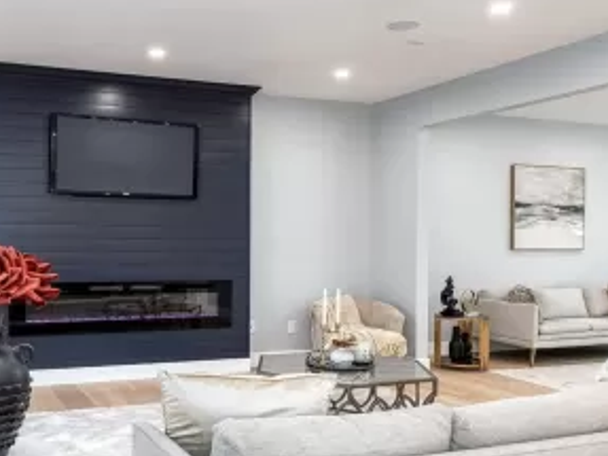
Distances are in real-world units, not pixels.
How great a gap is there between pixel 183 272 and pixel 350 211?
2034 mm

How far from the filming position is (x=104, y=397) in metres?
5.16

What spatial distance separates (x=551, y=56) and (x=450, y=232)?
2.76 meters

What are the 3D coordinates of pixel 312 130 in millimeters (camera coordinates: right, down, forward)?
(35, -964, 7201)

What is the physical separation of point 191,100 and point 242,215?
112 cm

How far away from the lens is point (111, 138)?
5.83 metres

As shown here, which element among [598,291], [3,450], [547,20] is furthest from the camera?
[598,291]

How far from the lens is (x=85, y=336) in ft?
18.8

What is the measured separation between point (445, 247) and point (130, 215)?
3617 mm

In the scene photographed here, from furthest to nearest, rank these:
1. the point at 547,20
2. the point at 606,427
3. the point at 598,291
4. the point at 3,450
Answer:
the point at 598,291 > the point at 547,20 > the point at 606,427 > the point at 3,450

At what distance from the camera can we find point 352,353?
14.3 feet

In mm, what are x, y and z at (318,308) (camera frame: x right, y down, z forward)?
(99, 777, 6818)

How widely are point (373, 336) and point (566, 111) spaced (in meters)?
3.44

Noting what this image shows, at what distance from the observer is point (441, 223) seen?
794 centimetres

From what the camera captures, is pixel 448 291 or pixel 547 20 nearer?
pixel 547 20

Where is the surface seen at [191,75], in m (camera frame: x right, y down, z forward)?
(-0.99, -1.30, 6.02)

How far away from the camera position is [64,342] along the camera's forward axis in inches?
222

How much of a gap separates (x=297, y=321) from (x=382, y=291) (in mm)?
910

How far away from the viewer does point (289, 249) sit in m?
7.03

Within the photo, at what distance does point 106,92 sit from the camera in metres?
5.84

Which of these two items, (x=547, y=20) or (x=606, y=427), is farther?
(x=547, y=20)

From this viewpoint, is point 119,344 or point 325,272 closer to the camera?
point 119,344

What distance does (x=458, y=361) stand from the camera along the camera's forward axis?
23.1ft
